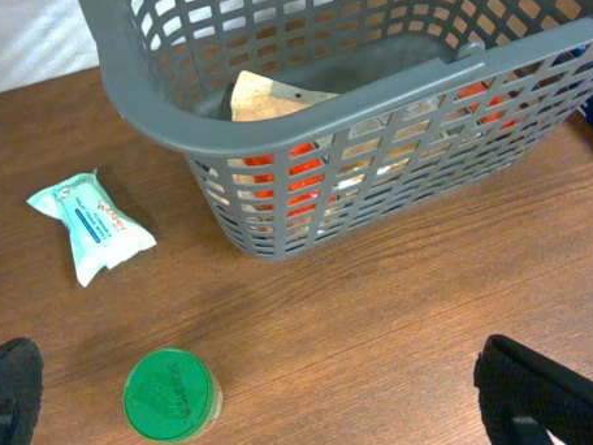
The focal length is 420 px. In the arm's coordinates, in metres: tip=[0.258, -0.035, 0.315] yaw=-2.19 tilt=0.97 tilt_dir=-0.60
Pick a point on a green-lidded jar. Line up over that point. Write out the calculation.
Green-lidded jar: pixel (173, 391)
Going straight down, the gripper lands at: (280, 426)
Error right in the image ≈ -0.080 m
Error up in the image ≈ 0.021 m
Image right, in the arm's axes = (cos(yaw), sin(yaw)) = (cos(-2.19), sin(-2.19)) = (-0.580, -0.814)
Image up, in the arm's axes = (-sin(yaw), cos(yaw)) = (0.814, -0.580)
Move = error right × image right + error up × image up = -0.080 × (-0.580, -0.814) + 0.021 × (0.814, -0.580) = (0.063, 0.053) m
Target = tip + move = (0.258, -0.035) + (0.063, 0.053) = (0.321, 0.018) m
Length of the move = √(0.063² + 0.053²) = 0.082 m
Lined up to begin with (within 0.02 m)? 0.082 ≥ 0.02, so no
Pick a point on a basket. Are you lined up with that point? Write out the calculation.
Basket: pixel (462, 60)
Going straight down, the gripper lands at: (280, 426)
Error right in the image ≈ 0.090 m
Error up in the image ≈ 0.148 m
Image right, in the arm's axes = (cos(yaw), sin(yaw)) = (cos(-2.19), sin(-2.19)) = (-0.580, -0.814)
Image up, in the arm's axes = (-sin(yaw), cos(yaw)) = (0.814, -0.580)
Move = error right × image right + error up × image up = 0.090 × (-0.580, -0.814) + 0.148 × (0.814, -0.580) = (0.068, -0.159) m
Target = tip + move = (0.258, -0.035) + (0.068, -0.159) = (0.326, -0.194) m
Length of the move = √(0.068² + (-0.159)²) = 0.173 m
Lined up (within 0.02 m)? 0.173 ≥ 0.02, so no
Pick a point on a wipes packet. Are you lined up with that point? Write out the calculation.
Wipes packet: pixel (109, 237)
Going straight down, the gripper lands at: (280, 426)
Error right in the image ≈ -0.179 m
Error up in the image ≈ 0.175 m
Image right, in the arm's axes = (cos(yaw), sin(yaw)) = (cos(-2.19), sin(-2.19)) = (-0.580, -0.814)
Image up, in the arm's axes = (-sin(yaw), cos(yaw)) = (0.814, -0.580)
Move = error right × image right + error up × image up = -0.179 × (-0.580, -0.814) + 0.175 × (0.814, -0.580) = (0.246, 0.044) m
Target = tip + move = (0.258, -0.035) + (0.246, 0.044) = (0.504, 0.009) m
Length of the move = √(0.246² + 0.044²) = 0.250 m
Lined up (within 0.02 m)? 0.250 ≥ 0.02, so no
